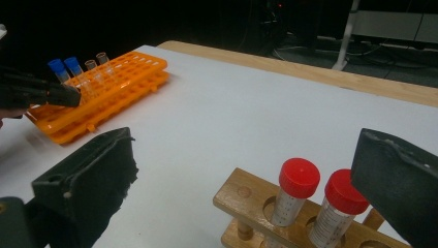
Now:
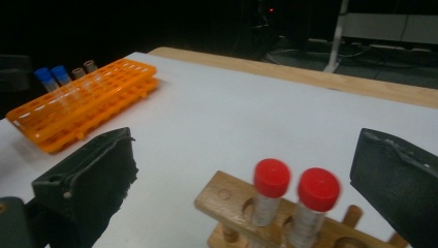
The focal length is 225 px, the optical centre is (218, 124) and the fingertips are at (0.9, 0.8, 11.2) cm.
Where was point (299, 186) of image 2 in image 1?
[326, 187]
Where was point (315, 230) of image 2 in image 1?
[340, 233]
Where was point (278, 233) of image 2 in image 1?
[301, 233]
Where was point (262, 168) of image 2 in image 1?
[290, 168]
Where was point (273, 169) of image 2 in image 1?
[301, 169]
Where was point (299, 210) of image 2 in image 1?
[323, 211]
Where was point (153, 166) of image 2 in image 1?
[163, 161]
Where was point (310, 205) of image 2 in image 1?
[340, 207]
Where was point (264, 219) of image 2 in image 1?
[287, 219]
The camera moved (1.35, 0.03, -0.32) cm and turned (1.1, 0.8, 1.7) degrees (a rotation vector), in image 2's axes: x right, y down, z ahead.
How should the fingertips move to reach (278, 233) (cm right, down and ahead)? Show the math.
Same point in image 1: (301, 233)
Lens distortion: small
Without the rotation = (301, 233) rotated by (-1.1, -0.8, -1.7) degrees = (301, 235)
Parallax in x = 301 − 278 = 23 px
Pixels from centre = 301 − 218 = 83 px
Depth = (focal length × move right − pixels from centre × move ahead) ÷ parallax = (225 × 1.35 − 83 × (-0.32)) ÷ 23 = (303.75 − (-26.56)) ÷ 23 = 330.31 ÷ 23 = 14.4 cm
Right of the camera = (x − centre x) × depth ÷ focal length = (278 − 218) × 14.4 ÷ 225 = 3.8 cm
Down from the camera = (y − centre y) × depth ÷ focal length = (233 − 124) × 14.4 ÷ 225 = 7.0 cm
From the fingertips = (right, down, depth) − fingertips = (3.8, 7.0, 14.4) − (0.9, 0.8, 11.2) = (2.9, 6.2, 3.2) cm
Between the fingers? no
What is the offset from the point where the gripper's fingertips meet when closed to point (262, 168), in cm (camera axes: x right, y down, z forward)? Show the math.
Same point in image 1: (290, 168)
Lens distortion: small
Without the rotation = (290, 168) rotated by (-1.1, -0.8, -1.7) degrees = (288, 170)
Parallax in x = 288 − 262 = 26 px
Pixels from centre = 288 − 218 = 70 px
Depth = (focal length × move right − pixels from centre × move ahead) ÷ parallax = (225 × 1.35 − 70 × (-0.32)) ÷ 26 = (303.75 − (-22.4)) ÷ 26 = 326.15 ÷ 26 = 12.5 cm
Right of the camera = (x − centre x) × depth ÷ focal length = (262 − 218) × 12.5 ÷ 225 = 2.4 cm
Down from the camera = (y − centre y) × depth ÷ focal length = (168 − 124) × 12.5 ÷ 225 = 2.4 cm
From the fingertips = (right, down, depth) − fingertips = (2.4, 2.4, 12.5) − (0.9, 0.8, 11.2) = (1.5, 1.6, 1.3) cm
Between the fingers? no
